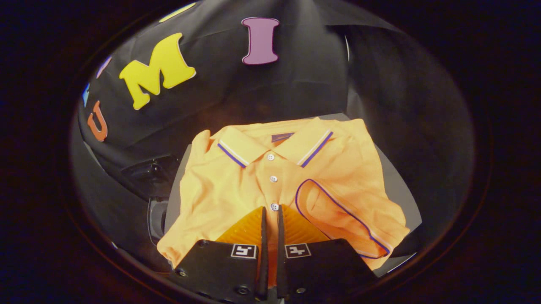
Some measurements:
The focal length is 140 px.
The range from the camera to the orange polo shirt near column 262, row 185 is 16.8 cm.
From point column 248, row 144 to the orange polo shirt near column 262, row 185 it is 8.2 cm.
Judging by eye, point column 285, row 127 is 26.0 cm from the camera.
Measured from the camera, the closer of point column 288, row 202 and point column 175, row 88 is point column 288, row 202.
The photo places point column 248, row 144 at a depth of 21.2 cm.
